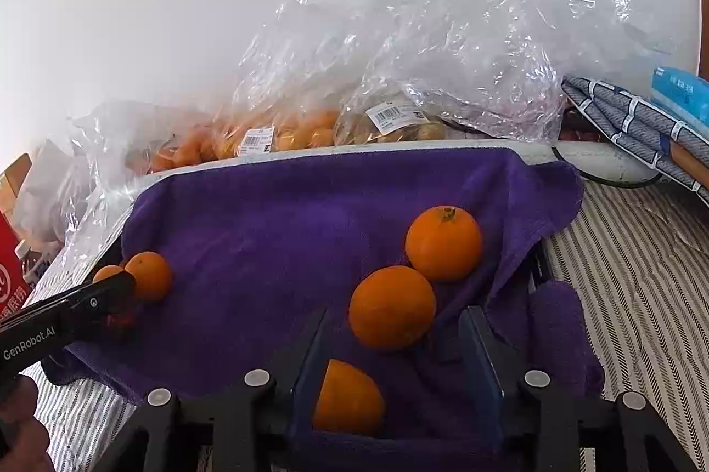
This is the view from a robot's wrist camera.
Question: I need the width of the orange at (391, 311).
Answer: 1.6 inches.

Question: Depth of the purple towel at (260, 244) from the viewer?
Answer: 9.3 inches.

